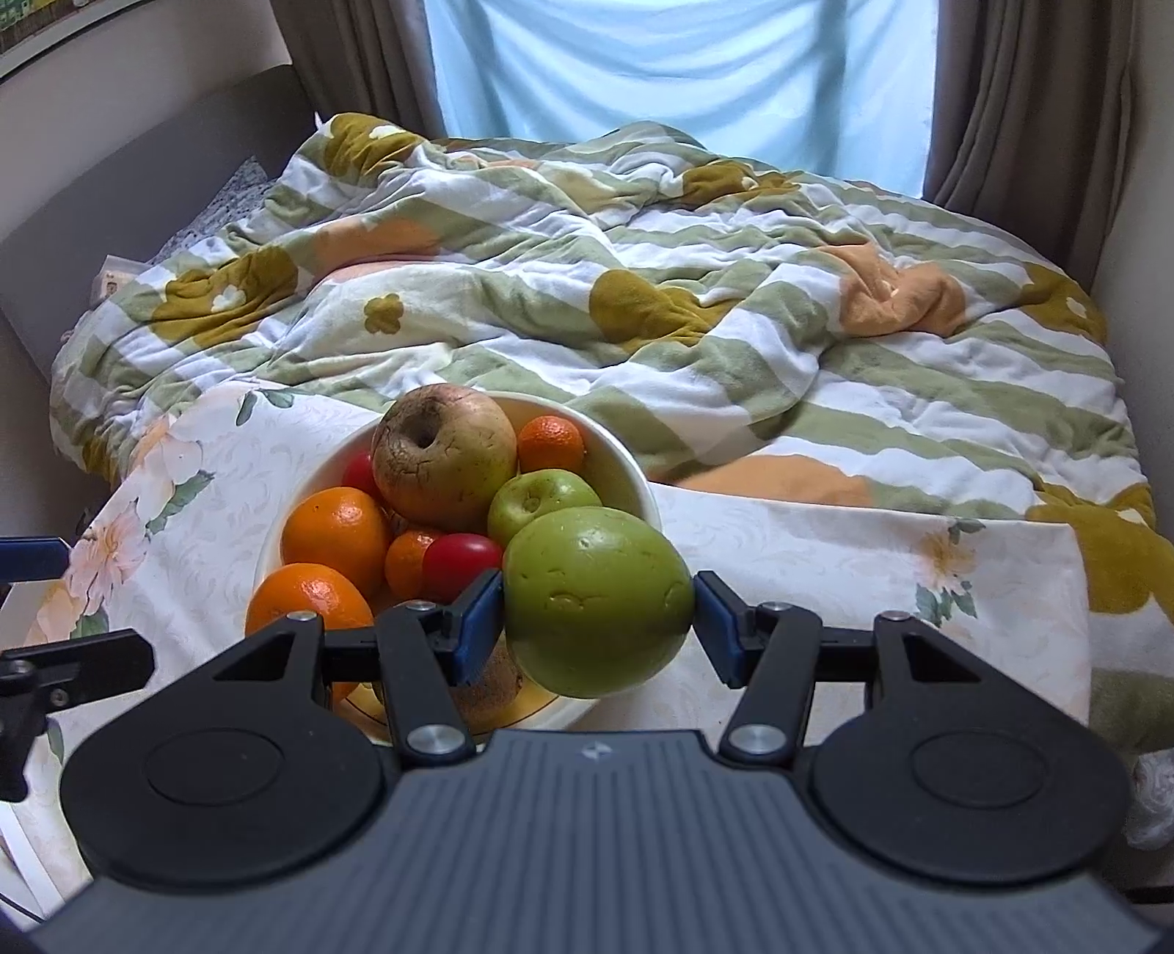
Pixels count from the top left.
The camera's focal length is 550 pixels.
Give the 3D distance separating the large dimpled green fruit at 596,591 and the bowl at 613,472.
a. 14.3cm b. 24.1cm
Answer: a
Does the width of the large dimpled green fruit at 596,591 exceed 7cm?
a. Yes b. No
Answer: b
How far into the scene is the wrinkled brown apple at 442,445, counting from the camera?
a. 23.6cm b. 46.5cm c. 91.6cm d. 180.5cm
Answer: a
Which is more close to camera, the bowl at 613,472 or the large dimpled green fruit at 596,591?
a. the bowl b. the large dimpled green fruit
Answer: b
